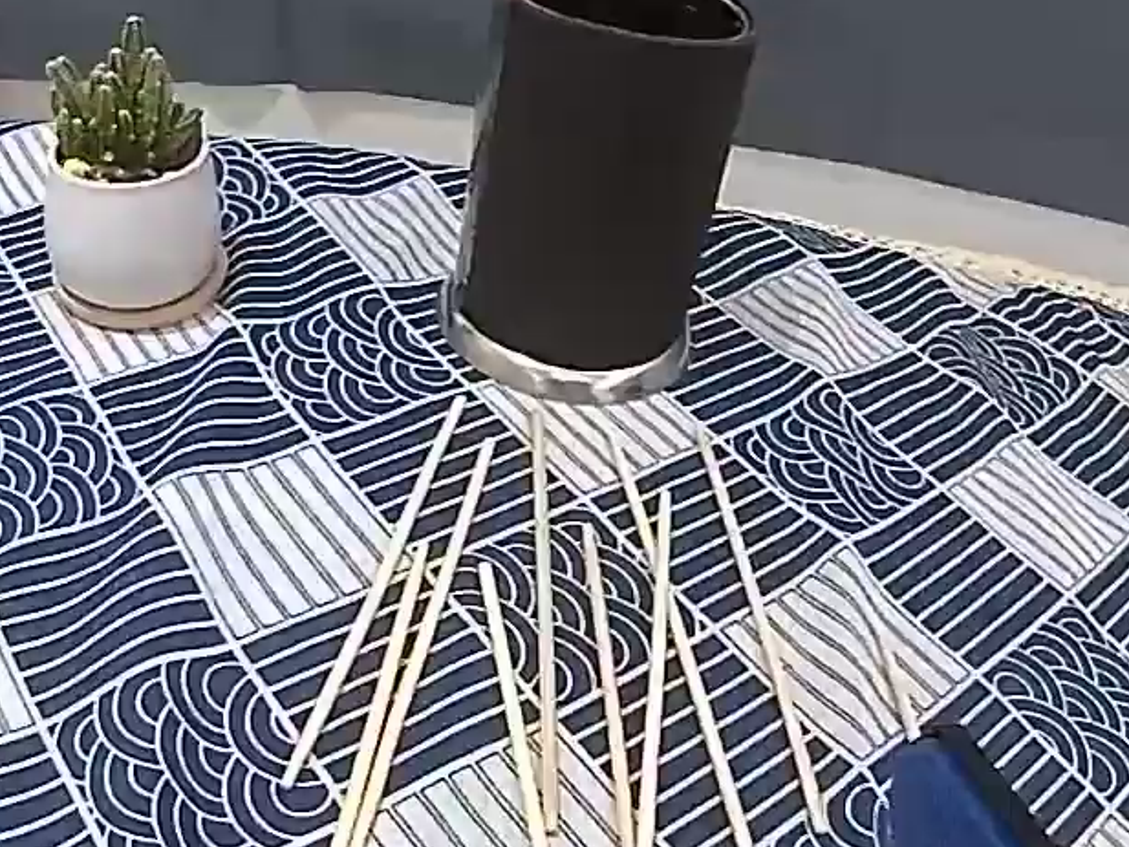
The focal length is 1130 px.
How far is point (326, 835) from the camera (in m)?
0.32
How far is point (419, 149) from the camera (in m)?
0.69
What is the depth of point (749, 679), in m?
0.38
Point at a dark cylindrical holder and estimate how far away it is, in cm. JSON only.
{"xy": [621, 68], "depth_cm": 39.1}
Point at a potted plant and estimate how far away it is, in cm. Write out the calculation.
Location: (134, 200)
Opposite edges: (49, 180), (211, 166)
Apparent span = sqrt((211 - 49)^2 + (180 - 166)^2) = 163 px
Real span ≈ 6.9 cm
Depth = focal length * real span / apparent span = 1130 * 6.9 / 163 = 47.8 cm
